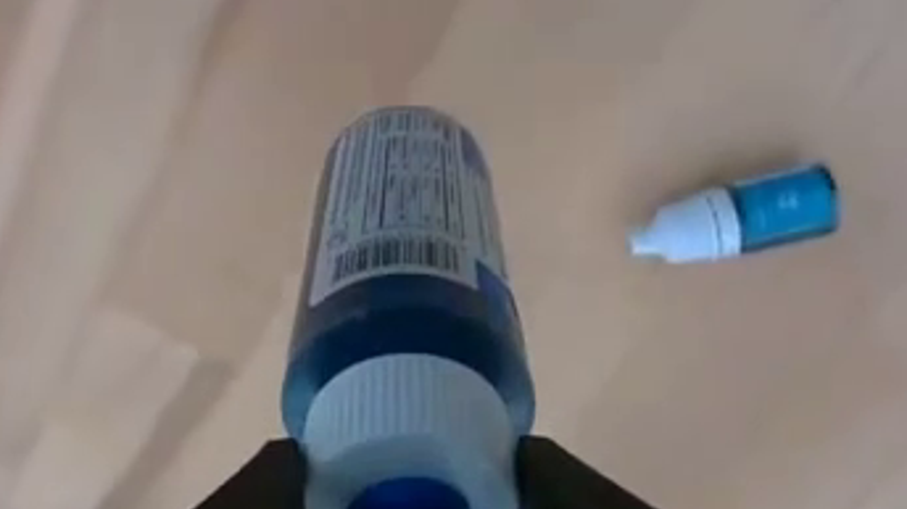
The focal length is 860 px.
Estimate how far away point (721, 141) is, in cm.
21.9
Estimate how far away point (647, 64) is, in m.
0.212
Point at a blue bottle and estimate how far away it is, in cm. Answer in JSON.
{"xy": [409, 396], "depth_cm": 10.4}
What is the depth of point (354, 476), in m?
0.101
